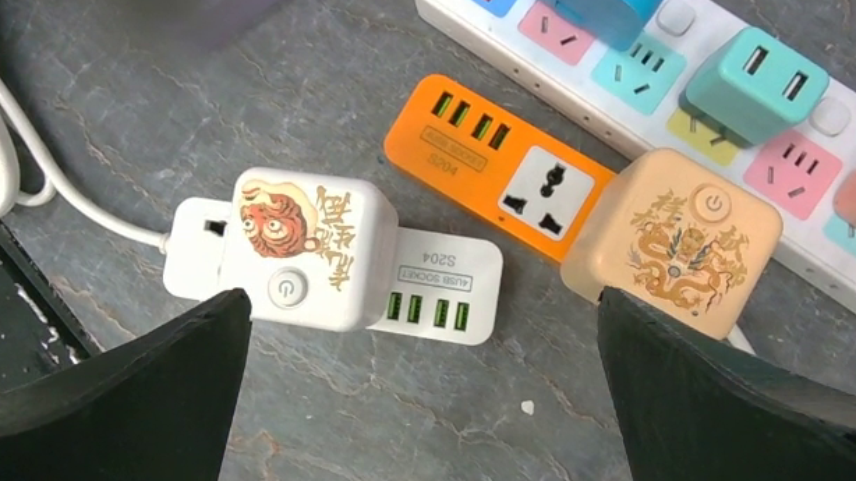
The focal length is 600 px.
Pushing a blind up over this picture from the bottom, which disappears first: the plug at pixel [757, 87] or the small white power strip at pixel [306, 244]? the small white power strip
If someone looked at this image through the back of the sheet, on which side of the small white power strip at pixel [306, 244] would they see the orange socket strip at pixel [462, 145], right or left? left
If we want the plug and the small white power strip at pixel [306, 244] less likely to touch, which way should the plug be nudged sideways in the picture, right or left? right
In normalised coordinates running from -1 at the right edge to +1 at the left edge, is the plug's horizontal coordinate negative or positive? negative
